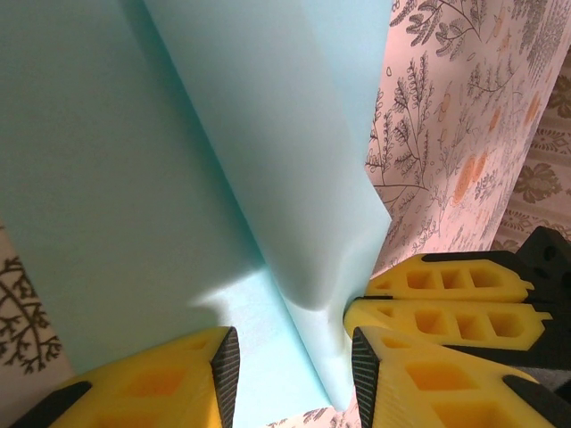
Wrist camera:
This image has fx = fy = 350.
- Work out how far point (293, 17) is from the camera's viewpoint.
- That's 2.9 inches.
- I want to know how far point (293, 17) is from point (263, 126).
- Somewhere around 0.9 inches.
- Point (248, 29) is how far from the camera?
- It's 2.6 inches away.
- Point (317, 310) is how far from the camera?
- The depth is 4.2 inches.
